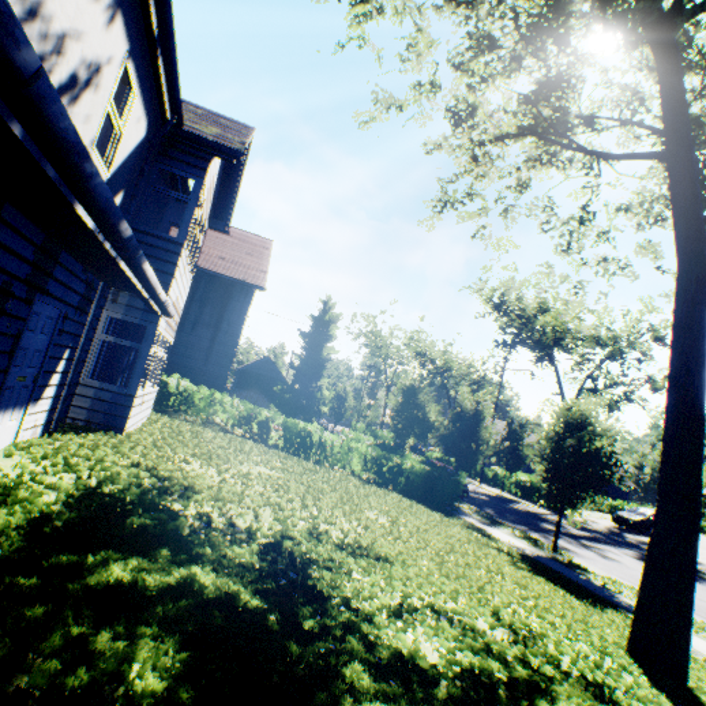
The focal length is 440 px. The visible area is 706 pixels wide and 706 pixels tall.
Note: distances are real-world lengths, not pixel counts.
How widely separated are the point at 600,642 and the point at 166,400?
1550cm

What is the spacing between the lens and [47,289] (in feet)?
19.1

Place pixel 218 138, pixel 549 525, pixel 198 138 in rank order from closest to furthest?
pixel 198 138, pixel 218 138, pixel 549 525

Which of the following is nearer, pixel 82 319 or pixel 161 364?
pixel 82 319

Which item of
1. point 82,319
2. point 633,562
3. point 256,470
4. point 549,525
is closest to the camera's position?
point 82,319

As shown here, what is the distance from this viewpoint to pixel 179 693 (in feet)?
8.32

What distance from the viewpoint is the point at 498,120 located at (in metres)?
14.0

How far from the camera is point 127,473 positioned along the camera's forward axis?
6.59m

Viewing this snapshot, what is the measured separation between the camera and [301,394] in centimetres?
4540

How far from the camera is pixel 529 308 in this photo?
42.9 m

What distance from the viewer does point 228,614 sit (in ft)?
12.2

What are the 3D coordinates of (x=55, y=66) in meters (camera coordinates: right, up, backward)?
(-3.20, 3.08, -4.39)

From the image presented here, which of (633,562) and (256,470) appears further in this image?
(633,562)

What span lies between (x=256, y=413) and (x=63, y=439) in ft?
37.1

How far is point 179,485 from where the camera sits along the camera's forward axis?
683cm

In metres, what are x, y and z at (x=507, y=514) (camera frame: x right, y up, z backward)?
(8.80, -9.28, -26.04)

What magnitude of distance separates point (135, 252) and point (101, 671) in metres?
3.44

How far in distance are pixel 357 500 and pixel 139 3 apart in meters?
12.0

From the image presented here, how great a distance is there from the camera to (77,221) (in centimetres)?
346

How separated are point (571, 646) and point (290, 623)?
5.37m

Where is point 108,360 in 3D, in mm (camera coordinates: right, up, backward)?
(-5338, -161, -9124)

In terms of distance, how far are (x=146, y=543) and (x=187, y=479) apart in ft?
10.7

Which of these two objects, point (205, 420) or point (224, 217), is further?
point (205, 420)
